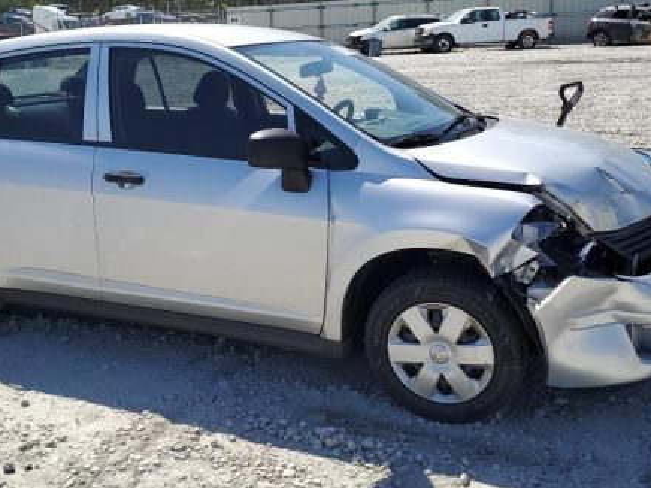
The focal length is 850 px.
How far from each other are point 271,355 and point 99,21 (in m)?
41.1

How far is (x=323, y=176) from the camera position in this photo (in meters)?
3.99

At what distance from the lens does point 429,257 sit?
3.98 m

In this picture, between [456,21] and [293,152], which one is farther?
[456,21]

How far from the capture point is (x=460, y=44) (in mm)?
34402

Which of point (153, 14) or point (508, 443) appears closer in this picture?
point (508, 443)

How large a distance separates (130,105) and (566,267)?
7.85ft

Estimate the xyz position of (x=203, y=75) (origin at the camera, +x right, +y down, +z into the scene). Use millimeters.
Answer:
(-635, -881, 4418)

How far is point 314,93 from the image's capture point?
4.22 meters

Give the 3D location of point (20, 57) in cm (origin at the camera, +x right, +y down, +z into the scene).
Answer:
(-180, -110, 492)

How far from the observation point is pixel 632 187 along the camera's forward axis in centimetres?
413

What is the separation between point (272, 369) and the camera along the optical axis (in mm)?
4635

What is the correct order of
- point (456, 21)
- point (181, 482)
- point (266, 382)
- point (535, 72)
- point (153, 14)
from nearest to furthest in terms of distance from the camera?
point (181, 482), point (266, 382), point (535, 72), point (456, 21), point (153, 14)

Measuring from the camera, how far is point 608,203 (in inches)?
153

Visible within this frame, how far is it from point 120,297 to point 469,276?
1918mm

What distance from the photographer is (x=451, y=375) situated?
390cm

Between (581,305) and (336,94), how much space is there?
62.6 inches

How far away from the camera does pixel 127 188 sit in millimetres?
4387

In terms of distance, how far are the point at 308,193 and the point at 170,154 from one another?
833 millimetres

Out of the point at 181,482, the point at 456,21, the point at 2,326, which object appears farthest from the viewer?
the point at 456,21

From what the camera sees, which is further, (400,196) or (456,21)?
(456,21)

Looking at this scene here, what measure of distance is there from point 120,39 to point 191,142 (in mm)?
779

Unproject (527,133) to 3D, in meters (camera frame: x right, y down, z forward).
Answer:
(1.06, -0.58, 4.54)
